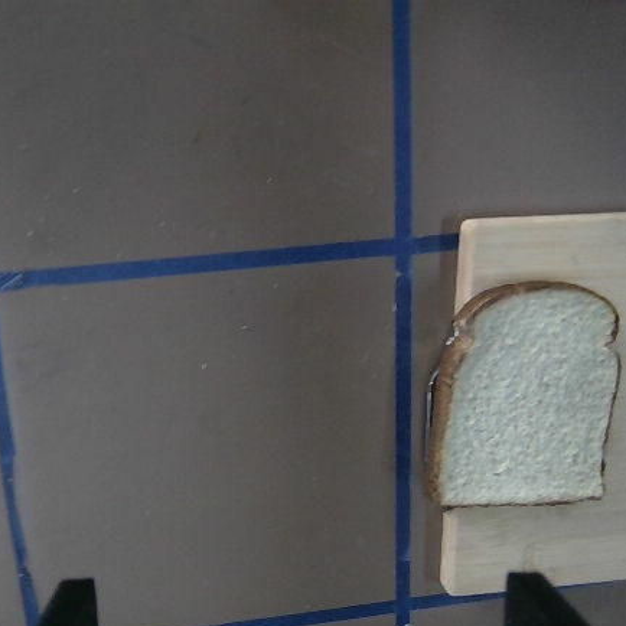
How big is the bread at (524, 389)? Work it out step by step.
Real size: about 13.3 cm
Endpoints: (516, 503), (533, 282)
Size in the image = sqrt((533 - 516)^2 + (503 - 282)^2) = 222 px
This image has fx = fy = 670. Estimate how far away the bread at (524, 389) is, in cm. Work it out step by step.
Depth = focal length * real size / size in the image = 670 * 13.3 / 222 = 40.1 cm
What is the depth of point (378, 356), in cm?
40.0
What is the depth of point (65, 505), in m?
0.404
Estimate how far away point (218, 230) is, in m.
0.372
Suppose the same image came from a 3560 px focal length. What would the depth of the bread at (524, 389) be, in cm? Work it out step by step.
Depth = focal length * real size / size in the image = 3560 * 13.3 / 222 = 213.3 cm
